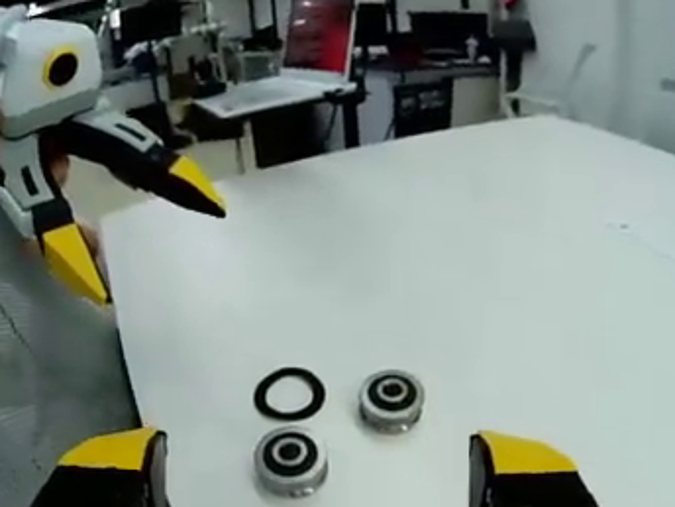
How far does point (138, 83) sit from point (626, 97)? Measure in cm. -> 350.9 cm
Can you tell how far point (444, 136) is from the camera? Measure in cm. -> 83.4 cm
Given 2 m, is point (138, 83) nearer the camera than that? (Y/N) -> N
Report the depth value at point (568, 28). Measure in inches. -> 65.6 in
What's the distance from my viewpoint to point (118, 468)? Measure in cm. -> 7.6 cm
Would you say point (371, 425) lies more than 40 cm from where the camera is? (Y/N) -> N
